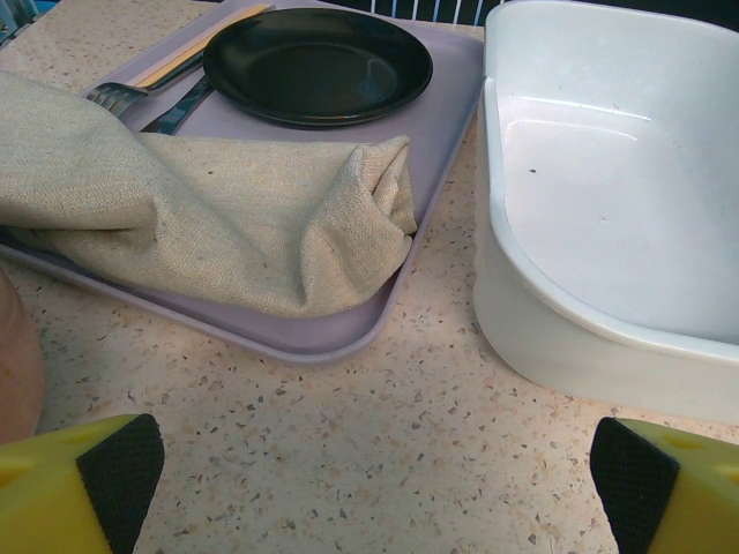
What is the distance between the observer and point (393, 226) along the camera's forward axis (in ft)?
0.55

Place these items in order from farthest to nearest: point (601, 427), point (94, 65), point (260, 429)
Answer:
point (94, 65) > point (260, 429) > point (601, 427)

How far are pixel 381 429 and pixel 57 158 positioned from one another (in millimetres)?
170

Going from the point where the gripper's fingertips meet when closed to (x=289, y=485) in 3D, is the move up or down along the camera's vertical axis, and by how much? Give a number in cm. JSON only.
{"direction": "down", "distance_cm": 3.7}

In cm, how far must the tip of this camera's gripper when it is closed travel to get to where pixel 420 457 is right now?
7.7

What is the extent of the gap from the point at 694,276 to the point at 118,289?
27.1 cm

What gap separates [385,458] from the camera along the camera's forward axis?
161 mm

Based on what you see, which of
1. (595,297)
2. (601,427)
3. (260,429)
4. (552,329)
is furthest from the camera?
(595,297)

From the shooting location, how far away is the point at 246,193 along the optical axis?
20.9cm

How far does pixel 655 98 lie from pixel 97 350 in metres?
0.33

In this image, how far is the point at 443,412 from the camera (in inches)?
6.80

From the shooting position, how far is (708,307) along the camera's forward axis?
0.692ft

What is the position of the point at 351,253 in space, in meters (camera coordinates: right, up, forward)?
(-0.007, 0.009, 0.175)

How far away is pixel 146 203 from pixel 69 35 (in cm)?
27.2

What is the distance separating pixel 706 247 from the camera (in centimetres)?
23.5

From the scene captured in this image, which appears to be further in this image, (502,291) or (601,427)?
(502,291)

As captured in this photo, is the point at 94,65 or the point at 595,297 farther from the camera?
the point at 94,65

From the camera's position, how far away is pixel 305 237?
0.18 m

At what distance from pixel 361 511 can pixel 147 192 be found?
0.14 metres

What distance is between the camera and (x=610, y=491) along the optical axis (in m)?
0.09

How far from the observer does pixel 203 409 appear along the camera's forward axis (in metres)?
0.17

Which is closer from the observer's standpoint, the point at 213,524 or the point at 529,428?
the point at 213,524

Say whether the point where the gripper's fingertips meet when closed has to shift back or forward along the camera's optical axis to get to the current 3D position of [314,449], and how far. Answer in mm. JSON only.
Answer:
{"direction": "forward", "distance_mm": 68}

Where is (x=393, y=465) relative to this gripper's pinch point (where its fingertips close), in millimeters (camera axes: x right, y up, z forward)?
(7, -33, 66)

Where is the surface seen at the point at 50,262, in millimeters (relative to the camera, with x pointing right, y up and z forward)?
(-139, 6, 193)

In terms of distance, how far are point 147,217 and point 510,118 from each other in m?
0.23

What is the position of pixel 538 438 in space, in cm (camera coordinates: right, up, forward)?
(6.4, -6.1, 16.9)
